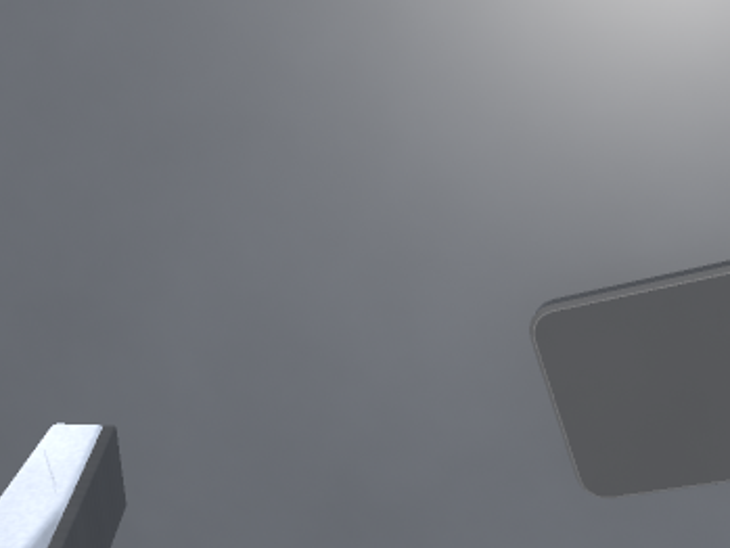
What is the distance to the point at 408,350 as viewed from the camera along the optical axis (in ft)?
1.194

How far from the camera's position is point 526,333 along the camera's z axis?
1.140ft

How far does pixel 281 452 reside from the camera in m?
0.396

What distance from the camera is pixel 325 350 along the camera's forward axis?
37.5 cm

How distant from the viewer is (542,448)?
0.360 meters

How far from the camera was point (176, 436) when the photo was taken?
410 mm

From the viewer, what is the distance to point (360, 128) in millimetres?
342

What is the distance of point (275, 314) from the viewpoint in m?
0.377
